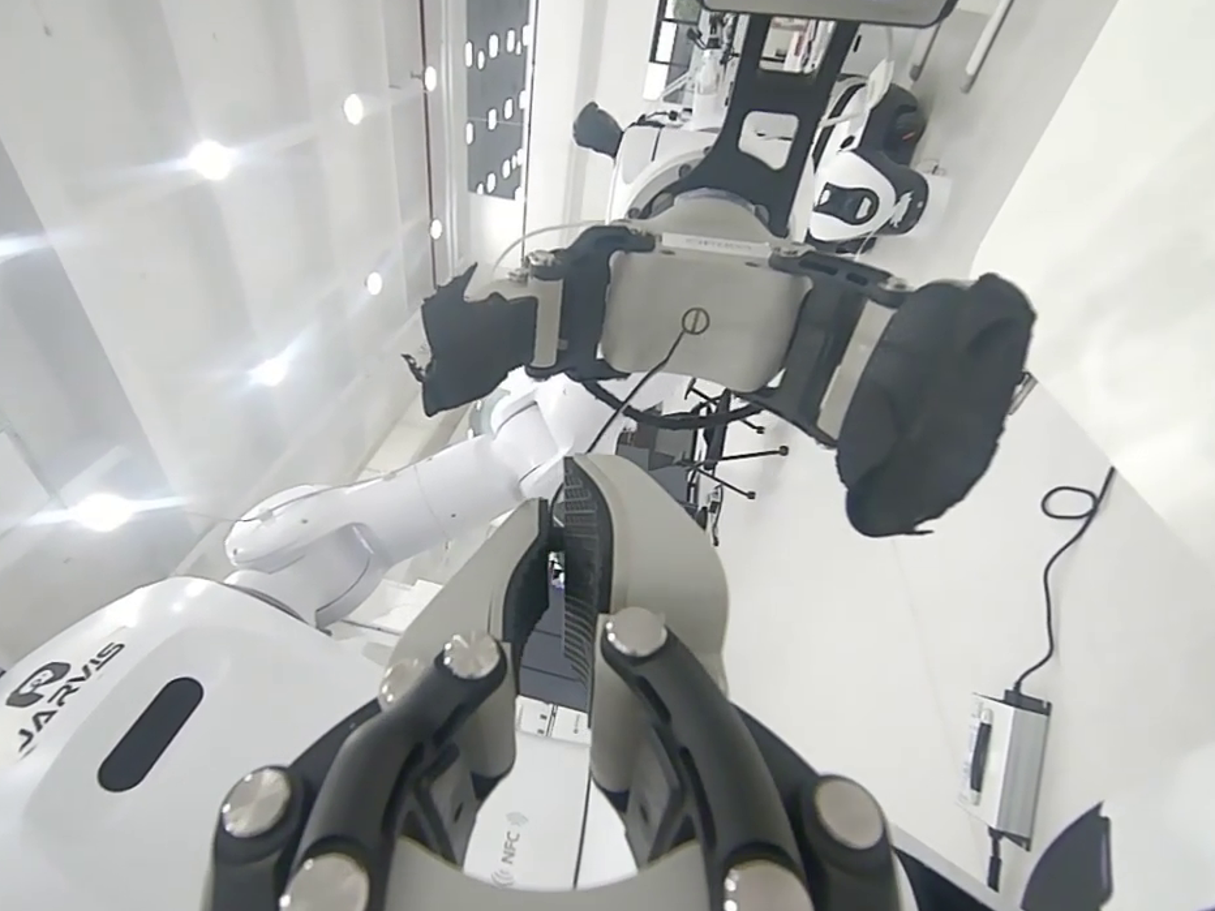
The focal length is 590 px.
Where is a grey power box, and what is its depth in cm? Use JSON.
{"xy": [1008, 731], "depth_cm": 116.7}
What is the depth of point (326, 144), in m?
5.410
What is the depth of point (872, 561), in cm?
201.8
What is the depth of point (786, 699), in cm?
247.7
